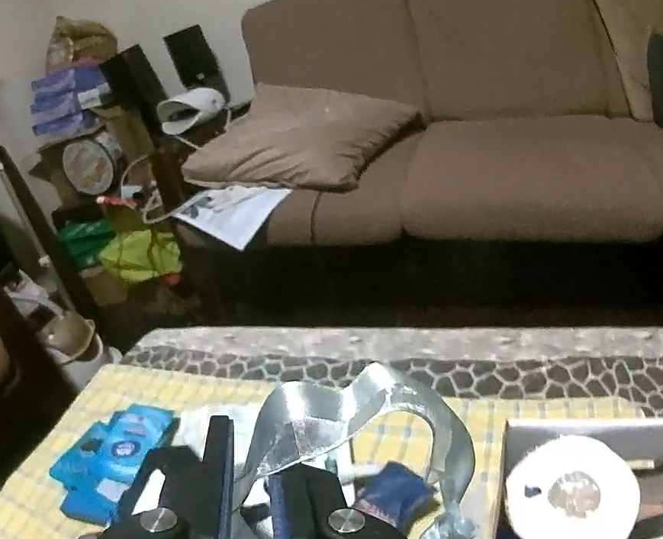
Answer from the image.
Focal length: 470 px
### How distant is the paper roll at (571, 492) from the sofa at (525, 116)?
Roughly 127.9 cm in a straight line.

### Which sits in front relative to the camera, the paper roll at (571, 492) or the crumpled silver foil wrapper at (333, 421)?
The crumpled silver foil wrapper, I think.

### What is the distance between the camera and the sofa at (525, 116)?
Approximately 130.3 cm.

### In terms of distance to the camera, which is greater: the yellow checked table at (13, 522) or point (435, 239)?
Point (435, 239), by depth.

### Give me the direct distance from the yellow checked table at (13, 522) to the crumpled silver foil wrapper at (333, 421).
It comes to 54.0 cm.

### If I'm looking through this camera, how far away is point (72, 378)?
The depth is 117.6 cm.

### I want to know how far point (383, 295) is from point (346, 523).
About 106.9 cm, straight-line.

